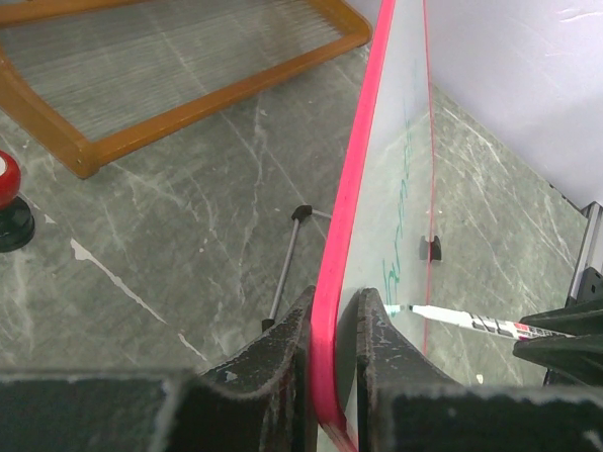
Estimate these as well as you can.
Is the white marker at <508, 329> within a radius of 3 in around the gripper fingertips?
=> No.
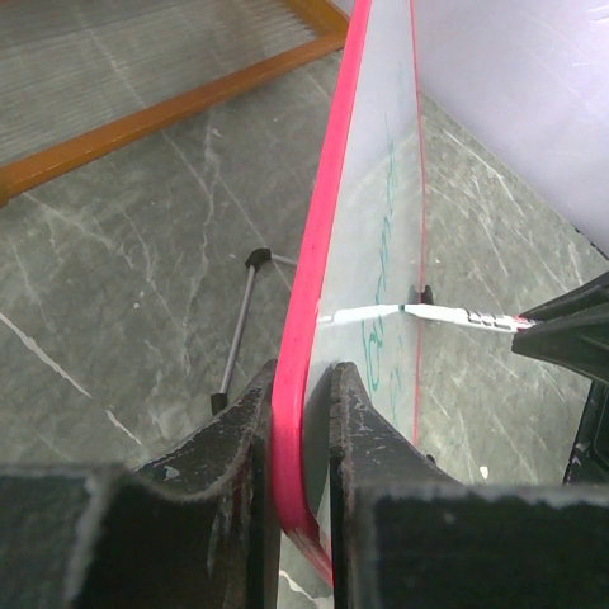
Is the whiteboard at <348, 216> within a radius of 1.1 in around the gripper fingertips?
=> No.
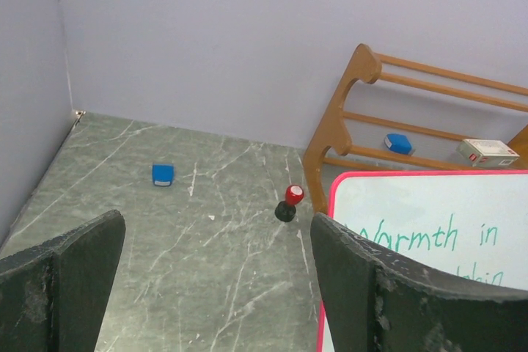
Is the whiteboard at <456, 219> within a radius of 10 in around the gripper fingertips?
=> No.
